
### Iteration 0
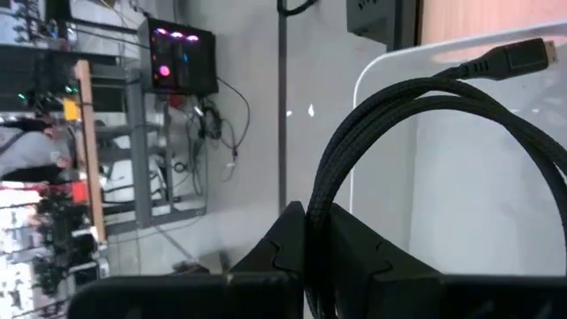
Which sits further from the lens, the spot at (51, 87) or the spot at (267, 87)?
spot at (51, 87)

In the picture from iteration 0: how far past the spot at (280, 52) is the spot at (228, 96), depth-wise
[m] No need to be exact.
0.5


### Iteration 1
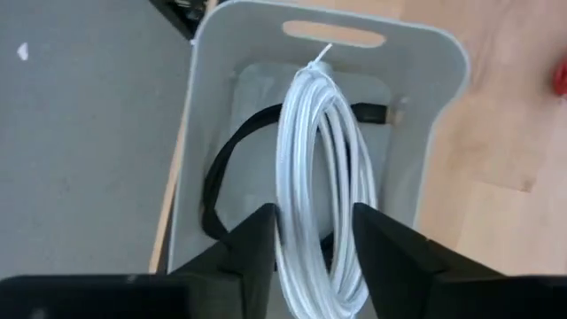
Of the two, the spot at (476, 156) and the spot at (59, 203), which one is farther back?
spot at (59, 203)


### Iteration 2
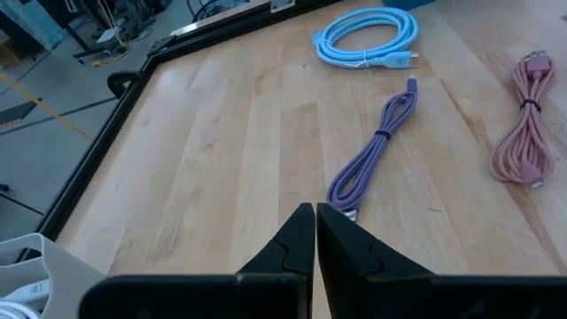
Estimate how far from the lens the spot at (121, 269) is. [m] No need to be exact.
0.3

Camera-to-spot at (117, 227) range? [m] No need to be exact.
0.3

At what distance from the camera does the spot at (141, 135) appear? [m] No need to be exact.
0.5


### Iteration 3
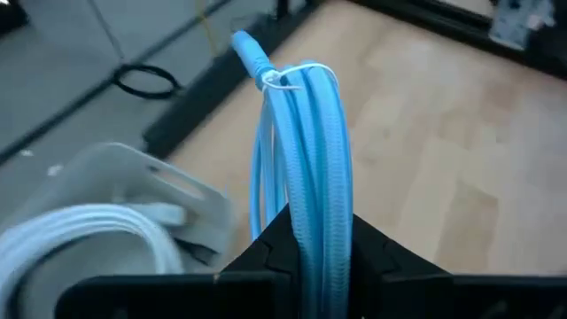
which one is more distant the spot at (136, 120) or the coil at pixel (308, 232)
spot at (136, 120)

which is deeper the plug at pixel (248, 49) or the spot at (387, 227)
spot at (387, 227)

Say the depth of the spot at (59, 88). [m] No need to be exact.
1.5


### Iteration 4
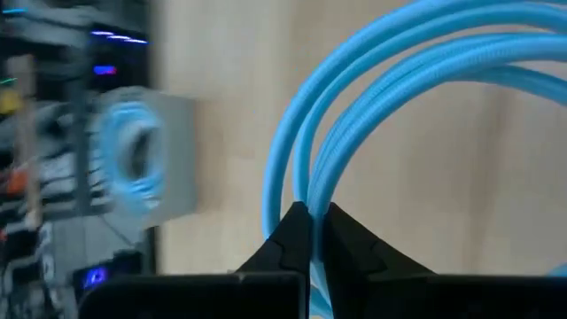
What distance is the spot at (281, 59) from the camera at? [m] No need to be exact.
0.3

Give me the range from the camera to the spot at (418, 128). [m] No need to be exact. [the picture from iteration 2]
0.3

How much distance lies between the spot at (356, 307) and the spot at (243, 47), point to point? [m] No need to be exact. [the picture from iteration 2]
0.6


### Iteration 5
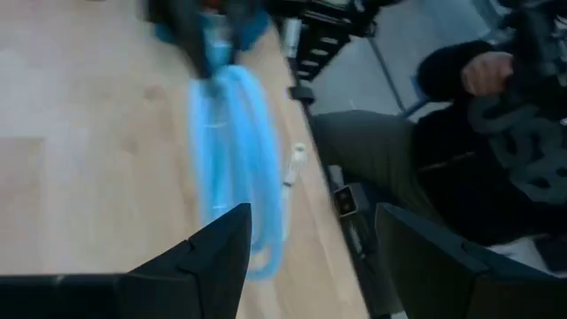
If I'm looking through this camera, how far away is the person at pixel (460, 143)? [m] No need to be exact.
0.8

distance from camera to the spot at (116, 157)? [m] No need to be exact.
0.3

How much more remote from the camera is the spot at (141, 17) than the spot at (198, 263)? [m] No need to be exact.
0.4

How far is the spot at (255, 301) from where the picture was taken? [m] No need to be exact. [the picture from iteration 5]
0.3

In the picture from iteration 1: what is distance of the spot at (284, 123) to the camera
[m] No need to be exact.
0.1

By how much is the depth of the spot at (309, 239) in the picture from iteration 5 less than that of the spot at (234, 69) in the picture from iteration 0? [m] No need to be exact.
1.6

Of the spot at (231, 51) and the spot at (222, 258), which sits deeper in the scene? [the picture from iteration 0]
spot at (222, 258)

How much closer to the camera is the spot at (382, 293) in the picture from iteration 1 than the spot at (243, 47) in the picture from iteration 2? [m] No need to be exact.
0.5

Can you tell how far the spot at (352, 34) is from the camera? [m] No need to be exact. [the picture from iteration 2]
0.4

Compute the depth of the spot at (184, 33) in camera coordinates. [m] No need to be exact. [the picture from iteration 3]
1.8

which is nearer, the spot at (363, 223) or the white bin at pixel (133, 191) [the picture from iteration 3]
spot at (363, 223)

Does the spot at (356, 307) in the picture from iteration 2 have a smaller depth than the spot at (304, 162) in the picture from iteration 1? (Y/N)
Y

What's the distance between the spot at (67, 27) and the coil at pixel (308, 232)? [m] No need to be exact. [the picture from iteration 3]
2.3

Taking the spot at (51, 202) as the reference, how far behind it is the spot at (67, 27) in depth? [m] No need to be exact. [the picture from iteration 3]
1.5

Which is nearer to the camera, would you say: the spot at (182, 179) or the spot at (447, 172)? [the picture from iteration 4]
spot at (447, 172)

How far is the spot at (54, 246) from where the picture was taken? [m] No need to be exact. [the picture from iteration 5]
0.3

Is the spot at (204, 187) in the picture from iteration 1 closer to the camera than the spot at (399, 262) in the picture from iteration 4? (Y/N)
N

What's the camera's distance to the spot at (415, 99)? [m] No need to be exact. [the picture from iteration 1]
0.2

